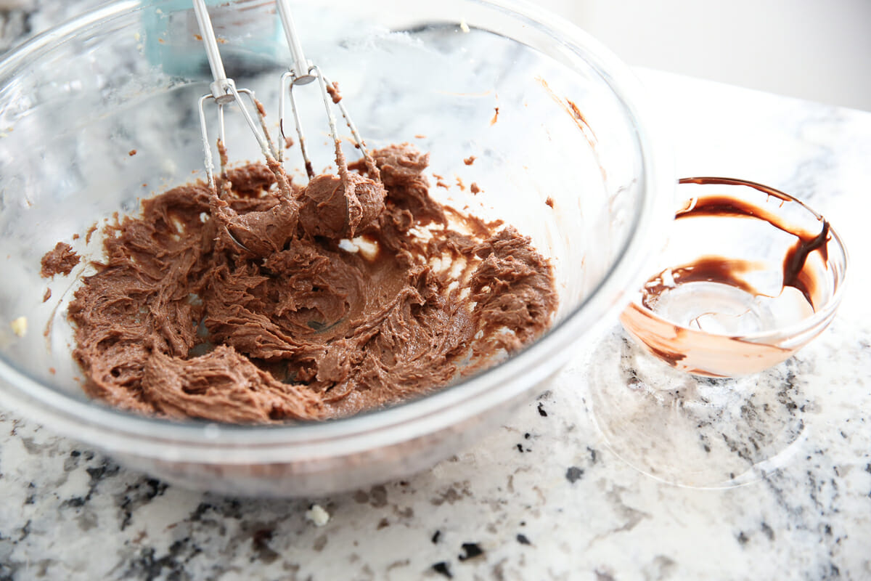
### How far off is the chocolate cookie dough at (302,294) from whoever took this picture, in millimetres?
About 351 millimeters.

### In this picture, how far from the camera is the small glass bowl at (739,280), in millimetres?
About 348 millimeters.

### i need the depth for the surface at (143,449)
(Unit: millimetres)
About 243 millimeters.

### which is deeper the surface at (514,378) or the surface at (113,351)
The surface at (113,351).

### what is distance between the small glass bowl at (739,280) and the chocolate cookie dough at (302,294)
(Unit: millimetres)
About 164 millimeters.

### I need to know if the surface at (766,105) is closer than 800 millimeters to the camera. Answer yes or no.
Yes.

